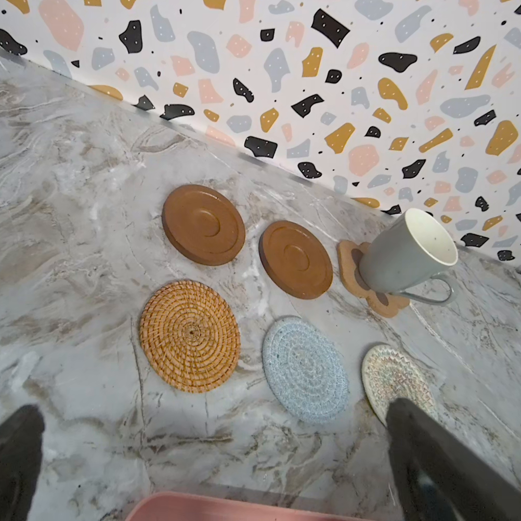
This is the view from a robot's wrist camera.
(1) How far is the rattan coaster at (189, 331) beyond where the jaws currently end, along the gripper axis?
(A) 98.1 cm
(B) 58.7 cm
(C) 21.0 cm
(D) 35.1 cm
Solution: (C)
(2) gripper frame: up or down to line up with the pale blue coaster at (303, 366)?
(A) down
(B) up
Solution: (A)
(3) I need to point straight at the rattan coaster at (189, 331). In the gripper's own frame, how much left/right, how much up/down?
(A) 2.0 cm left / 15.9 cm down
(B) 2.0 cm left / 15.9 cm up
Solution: (A)
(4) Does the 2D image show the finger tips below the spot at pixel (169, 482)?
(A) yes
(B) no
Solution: (B)
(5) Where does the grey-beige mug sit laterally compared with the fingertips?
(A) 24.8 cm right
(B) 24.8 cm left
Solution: (A)
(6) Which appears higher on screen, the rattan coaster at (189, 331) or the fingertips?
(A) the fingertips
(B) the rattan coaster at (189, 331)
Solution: (B)
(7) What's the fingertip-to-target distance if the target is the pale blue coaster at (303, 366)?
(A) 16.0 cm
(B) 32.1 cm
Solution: (B)
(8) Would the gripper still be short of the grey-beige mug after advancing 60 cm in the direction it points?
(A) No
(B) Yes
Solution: (A)
